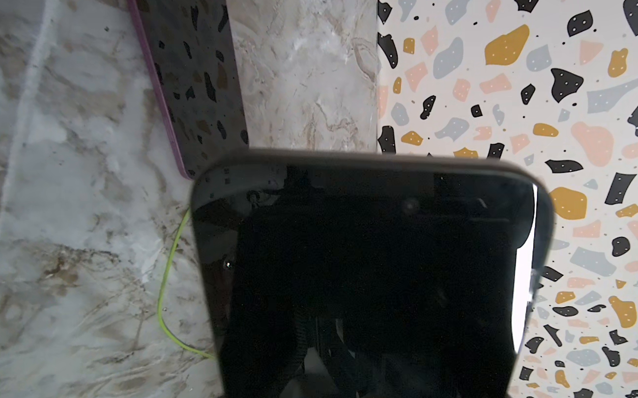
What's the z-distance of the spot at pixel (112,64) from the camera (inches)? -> Approx. 9.1 inches
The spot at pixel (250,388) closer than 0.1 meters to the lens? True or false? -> True
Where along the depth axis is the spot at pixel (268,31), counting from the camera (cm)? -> Approx. 32.9 centimeters
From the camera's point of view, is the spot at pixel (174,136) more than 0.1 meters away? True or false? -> True
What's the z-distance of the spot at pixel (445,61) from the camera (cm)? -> Approx. 50.4 centimeters
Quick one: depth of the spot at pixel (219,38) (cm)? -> Approx. 27.9 centimeters
